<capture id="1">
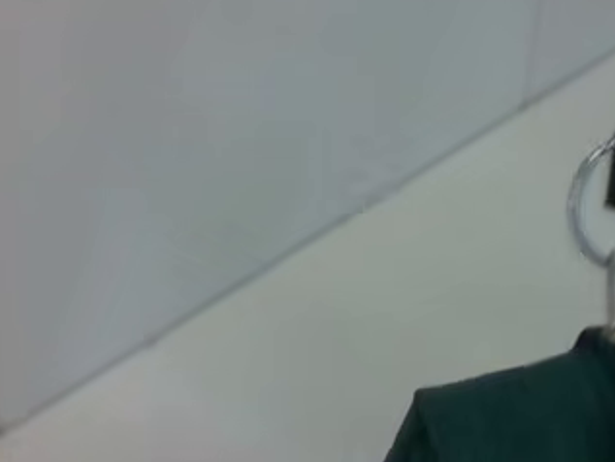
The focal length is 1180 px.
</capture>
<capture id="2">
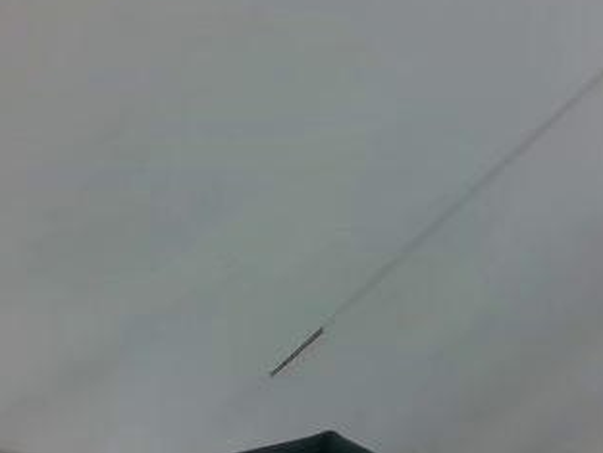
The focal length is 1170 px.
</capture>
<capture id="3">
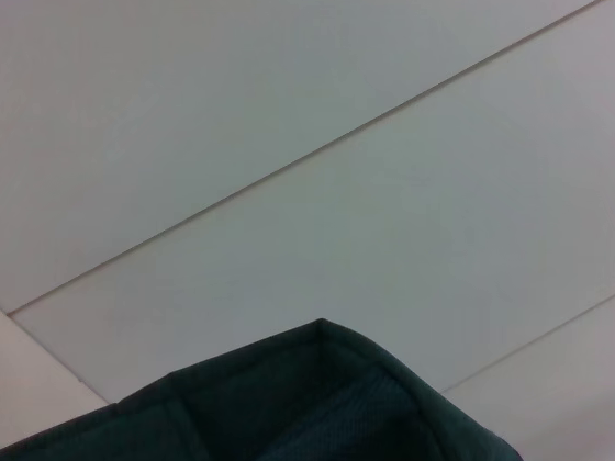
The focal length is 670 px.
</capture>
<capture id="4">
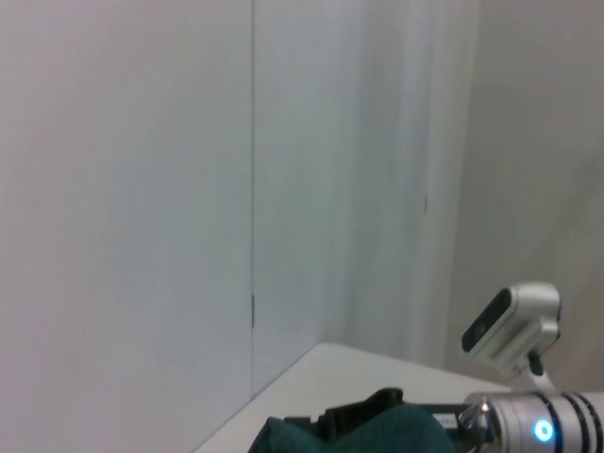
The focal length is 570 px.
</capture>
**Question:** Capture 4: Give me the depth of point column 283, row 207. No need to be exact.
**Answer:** Approximately 77 cm

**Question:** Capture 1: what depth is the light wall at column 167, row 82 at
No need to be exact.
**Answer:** Approximately 49 cm

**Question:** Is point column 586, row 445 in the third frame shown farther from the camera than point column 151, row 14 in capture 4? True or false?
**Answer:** True

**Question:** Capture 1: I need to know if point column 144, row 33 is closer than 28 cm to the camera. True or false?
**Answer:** False

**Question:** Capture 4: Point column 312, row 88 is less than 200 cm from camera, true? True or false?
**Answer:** True

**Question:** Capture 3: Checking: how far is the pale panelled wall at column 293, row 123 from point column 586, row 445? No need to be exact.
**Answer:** Approximately 80 cm

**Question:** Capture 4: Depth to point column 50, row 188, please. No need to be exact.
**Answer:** Approximately 44 cm

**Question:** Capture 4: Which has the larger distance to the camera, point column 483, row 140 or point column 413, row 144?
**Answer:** Point column 483, row 140

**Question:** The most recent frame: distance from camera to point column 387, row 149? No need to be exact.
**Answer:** Approximately 110 cm

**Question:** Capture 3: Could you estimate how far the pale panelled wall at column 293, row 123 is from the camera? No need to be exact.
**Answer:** Approximately 42 cm

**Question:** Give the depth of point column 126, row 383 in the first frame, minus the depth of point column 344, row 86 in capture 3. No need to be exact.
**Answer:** 11 cm

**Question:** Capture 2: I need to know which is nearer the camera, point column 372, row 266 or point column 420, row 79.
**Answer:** Point column 420, row 79

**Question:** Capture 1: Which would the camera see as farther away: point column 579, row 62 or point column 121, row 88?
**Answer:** Point column 579, row 62

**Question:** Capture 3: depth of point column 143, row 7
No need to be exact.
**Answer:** Approximately 34 cm

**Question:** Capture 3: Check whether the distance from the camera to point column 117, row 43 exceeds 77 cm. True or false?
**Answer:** False

